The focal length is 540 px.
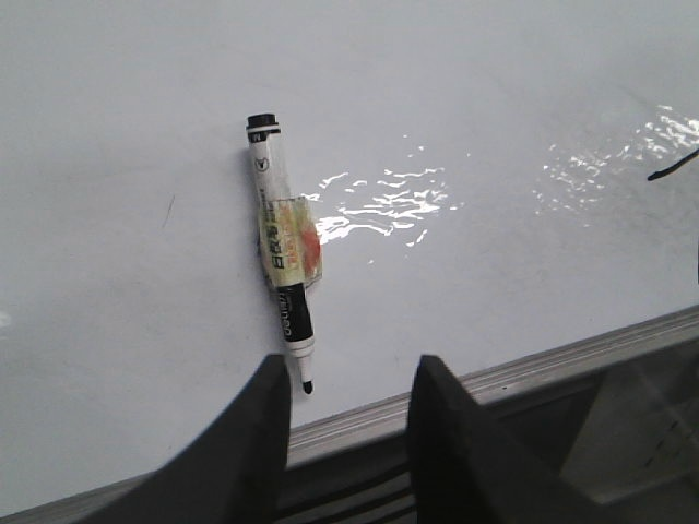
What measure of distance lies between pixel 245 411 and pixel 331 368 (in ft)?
0.667

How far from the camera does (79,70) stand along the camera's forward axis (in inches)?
9.80

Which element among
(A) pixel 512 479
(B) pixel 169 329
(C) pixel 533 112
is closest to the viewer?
(A) pixel 512 479

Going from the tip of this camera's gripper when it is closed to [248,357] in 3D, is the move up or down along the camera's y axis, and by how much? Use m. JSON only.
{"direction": "down", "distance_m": 0.027}

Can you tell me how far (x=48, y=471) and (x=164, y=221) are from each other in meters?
0.132

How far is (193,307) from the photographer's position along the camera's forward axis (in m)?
0.268

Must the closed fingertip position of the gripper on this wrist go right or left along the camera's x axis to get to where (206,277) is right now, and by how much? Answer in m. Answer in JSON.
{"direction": "left", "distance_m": 0.071}

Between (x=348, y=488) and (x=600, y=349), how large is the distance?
21.2 centimetres

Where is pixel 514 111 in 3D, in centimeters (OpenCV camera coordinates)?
(8.9, -6.9, 29.3)

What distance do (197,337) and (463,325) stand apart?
14.3cm

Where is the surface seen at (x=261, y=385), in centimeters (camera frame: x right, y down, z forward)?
(-1.6, 2.6, 9.5)

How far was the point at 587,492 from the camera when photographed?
24.58 inches

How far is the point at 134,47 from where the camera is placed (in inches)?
9.95

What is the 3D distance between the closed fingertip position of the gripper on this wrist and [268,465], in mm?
35

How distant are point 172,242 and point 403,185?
121mm

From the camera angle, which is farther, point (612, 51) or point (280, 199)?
point (612, 51)

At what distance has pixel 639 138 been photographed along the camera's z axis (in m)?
0.311

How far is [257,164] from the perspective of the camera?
0.242m

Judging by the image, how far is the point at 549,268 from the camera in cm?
30.7

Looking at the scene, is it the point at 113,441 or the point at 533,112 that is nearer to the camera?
the point at 113,441

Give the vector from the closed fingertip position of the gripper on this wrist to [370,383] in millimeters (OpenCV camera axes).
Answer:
(11, 45, 175)

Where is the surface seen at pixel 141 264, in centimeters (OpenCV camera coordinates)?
(-10.1, 1.2, 26.2)

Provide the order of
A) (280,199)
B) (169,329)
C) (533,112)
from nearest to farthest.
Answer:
(280,199), (169,329), (533,112)

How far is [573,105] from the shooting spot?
0.985 ft

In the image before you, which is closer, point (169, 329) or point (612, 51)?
point (169, 329)

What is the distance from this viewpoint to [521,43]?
290 millimetres

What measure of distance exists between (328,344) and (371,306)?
1.21 inches
